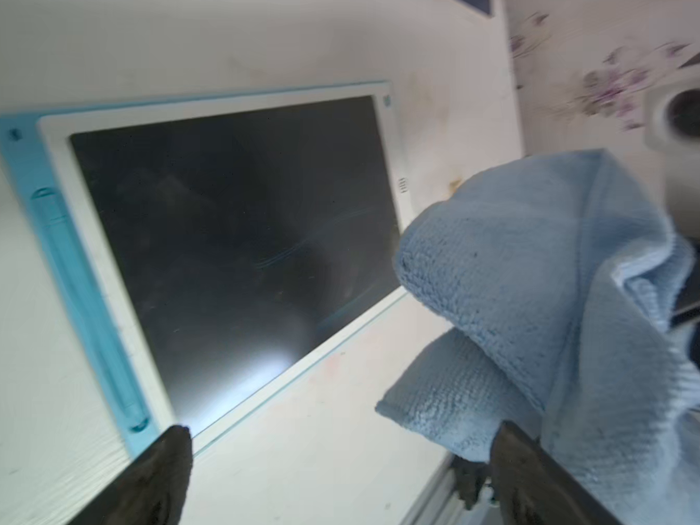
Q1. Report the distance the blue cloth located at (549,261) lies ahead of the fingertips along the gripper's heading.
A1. around 65 millimeters

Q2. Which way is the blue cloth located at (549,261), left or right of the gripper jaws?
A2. right

